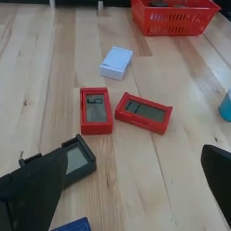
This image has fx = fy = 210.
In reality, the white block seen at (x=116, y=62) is 3.5 cm wide.
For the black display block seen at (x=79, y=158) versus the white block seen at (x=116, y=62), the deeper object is the white block.
